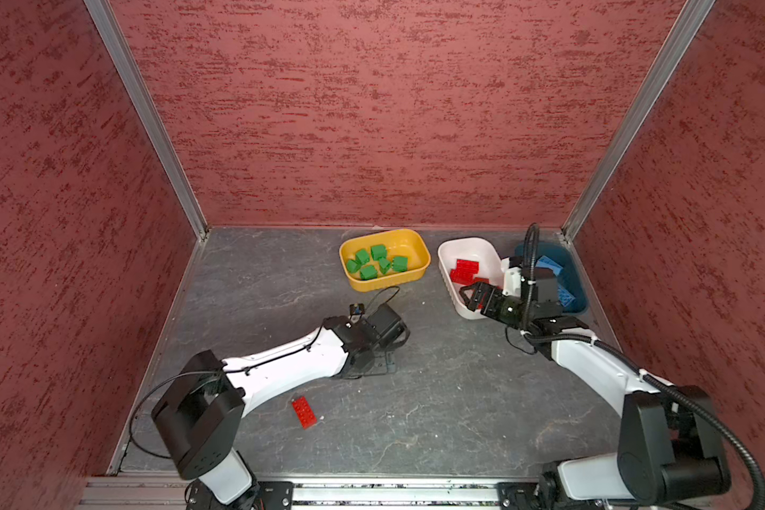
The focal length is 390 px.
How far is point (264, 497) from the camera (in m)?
0.762
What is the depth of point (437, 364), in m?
0.954
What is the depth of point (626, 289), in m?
1.009
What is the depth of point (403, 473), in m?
0.799
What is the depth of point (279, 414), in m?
0.876
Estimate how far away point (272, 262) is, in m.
1.155
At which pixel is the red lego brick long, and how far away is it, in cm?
(306, 416), 85.3 cm
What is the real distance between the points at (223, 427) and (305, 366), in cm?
12.9
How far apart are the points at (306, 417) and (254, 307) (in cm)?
35.1
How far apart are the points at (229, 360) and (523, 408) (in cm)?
69.5
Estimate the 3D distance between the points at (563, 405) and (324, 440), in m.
0.551
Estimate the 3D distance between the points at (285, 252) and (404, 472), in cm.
69.4
